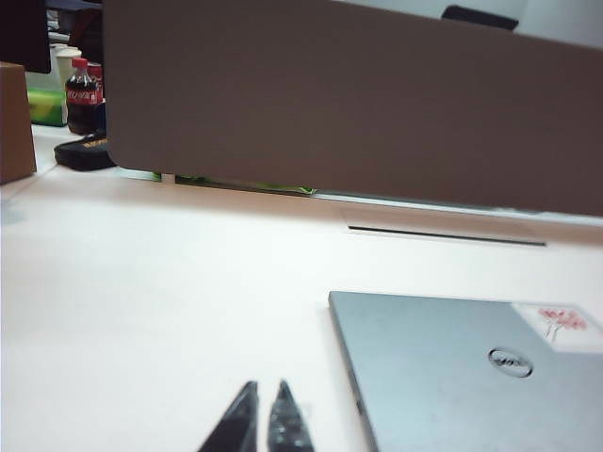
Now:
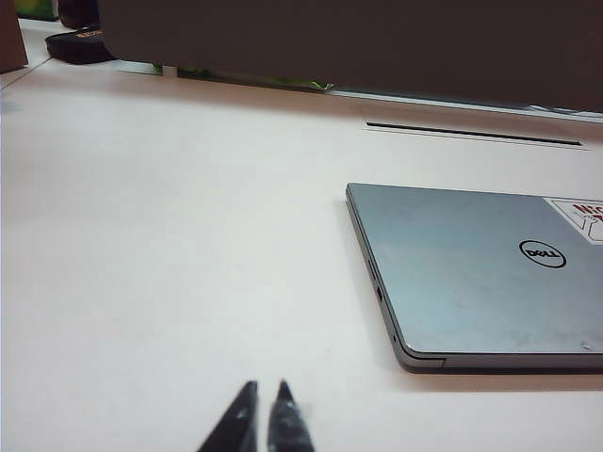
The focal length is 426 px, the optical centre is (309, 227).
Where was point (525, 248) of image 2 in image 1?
[493, 357]
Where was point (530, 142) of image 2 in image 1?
[500, 244]
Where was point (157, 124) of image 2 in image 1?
[154, 231]
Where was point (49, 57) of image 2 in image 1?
[56, 164]
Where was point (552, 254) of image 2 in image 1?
[518, 363]
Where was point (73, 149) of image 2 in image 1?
[75, 258]
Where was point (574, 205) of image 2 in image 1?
[539, 311]
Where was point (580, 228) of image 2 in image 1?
[545, 335]
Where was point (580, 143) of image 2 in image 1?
[545, 244]
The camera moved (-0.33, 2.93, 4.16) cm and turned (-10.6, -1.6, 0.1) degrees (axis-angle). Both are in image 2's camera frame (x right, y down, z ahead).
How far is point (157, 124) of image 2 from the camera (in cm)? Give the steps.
Match in image 1: (154, 231)
Lens distortion: small
Corrected for the turn = (154, 231) rotated by (10.6, 1.6, -0.1) degrees = (165, 152)
Disparity in y = 152 - 124 = 28 px
Pixels from centre = 152 - 227 = -75 px
Depth = (focal length × move down - pixels from centre × move ahead) / disparity = (426 × 2.93 - (-75) × 4.16) / 28 = (1248.18 - (-312)) / 28 = 1560.18 / 28 = 55.7 cm
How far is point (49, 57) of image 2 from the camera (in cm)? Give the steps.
Match in image 1: (56, 164)
Lens distortion: small
Corrected for the turn = (56, 164) rotated by (10.6, 1.6, -0.1) degrees = (61, 82)
Disparity in y = 82 - 57 = 25 px
Pixels from centre = 82 - 227 = -145 px
Depth = (focal length × move down - pixels from centre × move ahead) / disparity = (426 × 2.93 - (-145) × 4.16) / 25 = (1248.18 - (-603.2)) / 25 = 1851.38 / 25 = 74.1 cm
